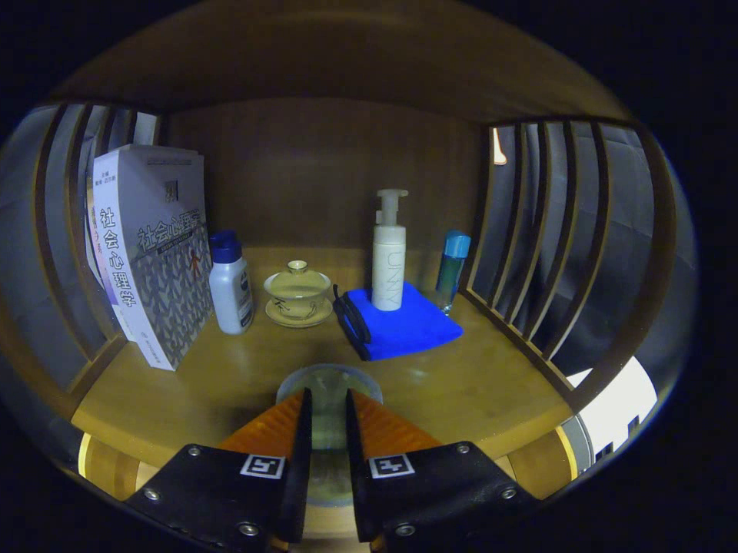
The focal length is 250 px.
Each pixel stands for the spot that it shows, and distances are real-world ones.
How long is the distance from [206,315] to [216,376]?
11.6 centimetres

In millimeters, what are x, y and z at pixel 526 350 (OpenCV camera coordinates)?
(218, 108, 277)

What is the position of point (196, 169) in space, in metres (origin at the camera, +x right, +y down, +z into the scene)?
(-0.201, -0.156, 0.226)

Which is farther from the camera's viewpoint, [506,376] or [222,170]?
[222,170]

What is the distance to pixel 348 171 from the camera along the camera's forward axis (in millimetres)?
336

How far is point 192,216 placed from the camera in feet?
0.770

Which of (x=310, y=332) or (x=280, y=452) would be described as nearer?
(x=280, y=452)

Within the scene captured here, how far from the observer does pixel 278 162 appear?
30.6 cm

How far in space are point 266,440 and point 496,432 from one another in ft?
0.687

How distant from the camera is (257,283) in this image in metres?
0.376

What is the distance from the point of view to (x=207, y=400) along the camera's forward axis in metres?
0.165

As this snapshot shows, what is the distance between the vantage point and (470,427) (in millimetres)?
176

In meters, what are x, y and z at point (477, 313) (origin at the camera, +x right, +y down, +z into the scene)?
(0.181, 0.067, 0.382)

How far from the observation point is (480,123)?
12.60 inches

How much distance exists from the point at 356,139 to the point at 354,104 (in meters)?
0.071

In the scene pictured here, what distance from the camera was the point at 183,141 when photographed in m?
0.247

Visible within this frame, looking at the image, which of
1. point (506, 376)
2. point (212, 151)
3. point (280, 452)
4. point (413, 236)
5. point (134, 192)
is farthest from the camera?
point (413, 236)

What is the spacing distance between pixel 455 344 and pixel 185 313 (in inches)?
12.90

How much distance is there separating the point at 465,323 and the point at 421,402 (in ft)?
0.583

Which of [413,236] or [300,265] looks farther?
[413,236]

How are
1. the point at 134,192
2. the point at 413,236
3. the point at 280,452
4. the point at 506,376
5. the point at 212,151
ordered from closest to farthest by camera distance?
the point at 280,452 < the point at 134,192 < the point at 506,376 < the point at 212,151 < the point at 413,236

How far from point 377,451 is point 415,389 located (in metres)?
0.165

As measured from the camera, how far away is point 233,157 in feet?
0.935
